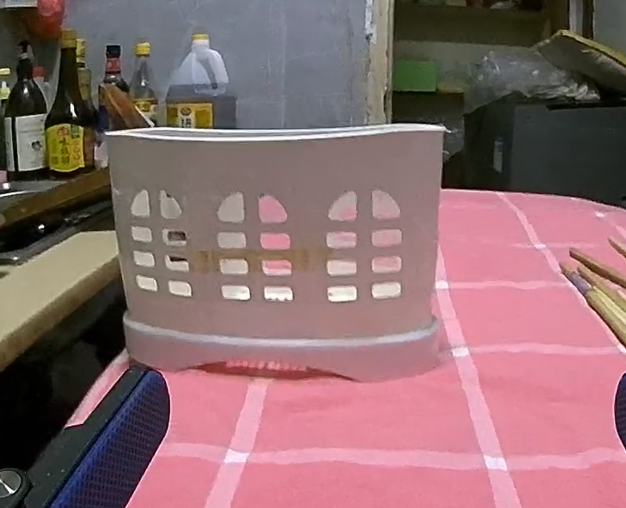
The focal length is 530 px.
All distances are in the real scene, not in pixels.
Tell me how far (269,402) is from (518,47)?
2.25 metres

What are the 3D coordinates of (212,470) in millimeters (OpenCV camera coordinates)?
(-42, 87, 199)

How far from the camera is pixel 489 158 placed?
1482mm

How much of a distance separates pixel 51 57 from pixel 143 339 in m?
0.98

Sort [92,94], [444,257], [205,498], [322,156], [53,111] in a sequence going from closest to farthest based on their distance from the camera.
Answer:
[205,498] < [322,156] < [444,257] < [53,111] < [92,94]

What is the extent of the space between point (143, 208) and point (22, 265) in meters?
0.25

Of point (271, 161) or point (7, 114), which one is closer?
point (271, 161)

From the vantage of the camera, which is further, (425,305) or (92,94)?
(92,94)

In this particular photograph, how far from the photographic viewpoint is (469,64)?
212.7 centimetres

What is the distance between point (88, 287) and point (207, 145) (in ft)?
0.76

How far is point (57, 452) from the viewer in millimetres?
83

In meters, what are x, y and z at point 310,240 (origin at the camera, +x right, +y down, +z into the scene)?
(-0.001, -0.007, 0.254)

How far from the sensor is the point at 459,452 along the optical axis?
0.20 meters

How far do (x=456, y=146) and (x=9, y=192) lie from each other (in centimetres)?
171.5

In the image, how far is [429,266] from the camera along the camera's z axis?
0.897ft

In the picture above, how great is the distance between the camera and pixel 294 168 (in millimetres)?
242

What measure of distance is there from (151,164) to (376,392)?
0.524 feet

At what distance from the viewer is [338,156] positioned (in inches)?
9.48

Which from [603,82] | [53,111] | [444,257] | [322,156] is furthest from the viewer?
[603,82]

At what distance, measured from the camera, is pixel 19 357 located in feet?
1.06

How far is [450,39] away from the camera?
2.11m

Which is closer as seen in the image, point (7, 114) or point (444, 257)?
point (444, 257)

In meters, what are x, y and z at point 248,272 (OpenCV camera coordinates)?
(-0.032, 0.010, 0.262)
